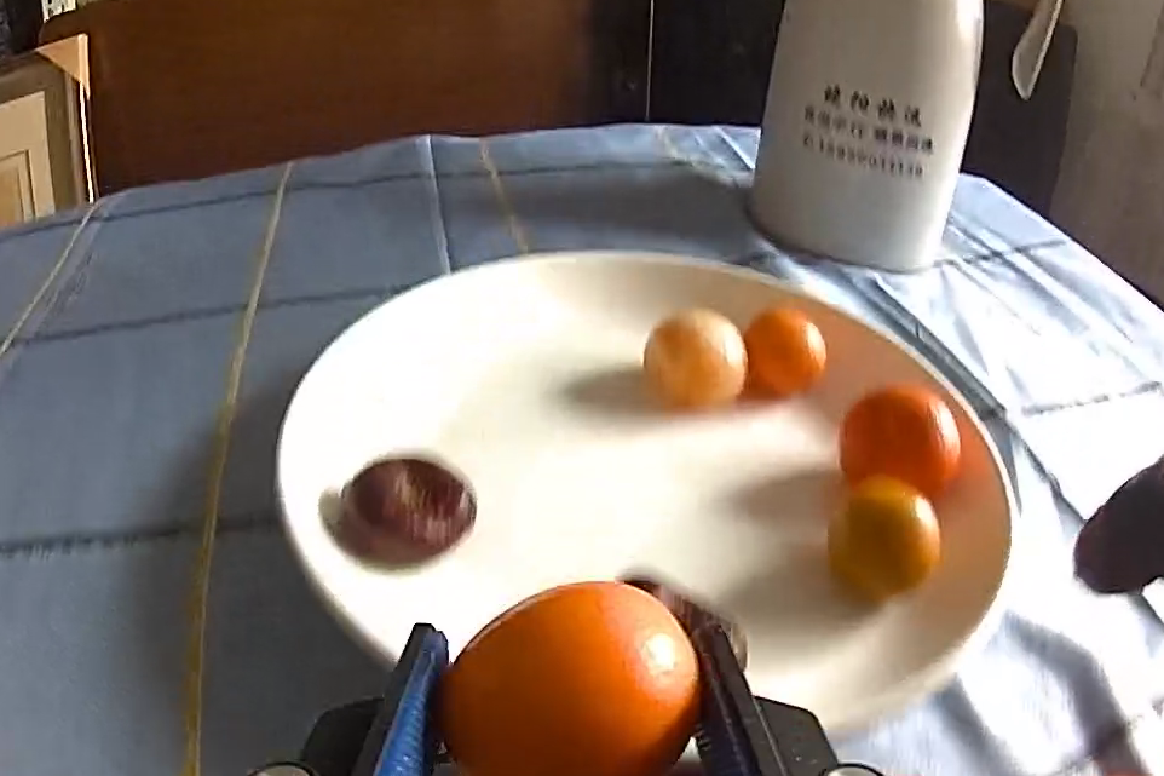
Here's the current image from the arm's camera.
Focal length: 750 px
Q: Relative to the white thermos jug, is the camera's pointing error a leftward one?
1: yes
2: no
A: 1
Q: Of the white thermos jug and the dark fruit at 404,509, is the white thermos jug the one that isn't nearer the camera?
1: no
2: yes
A: 2
Q: Looking from the camera, should the label 'the pale round fruit at 693,356 is on the right of the dark fruit at 404,509' be rejected?
1: yes
2: no
A: 2
Q: If a cord tied at the lens exactly reached the white thermos jug, would it be too short for the dark fruit at 404,509?
1: no
2: yes
A: 1
Q: Poking the white thermos jug so it moves away from the image's vertical centre line: right or left side?
1: right
2: left
A: 2
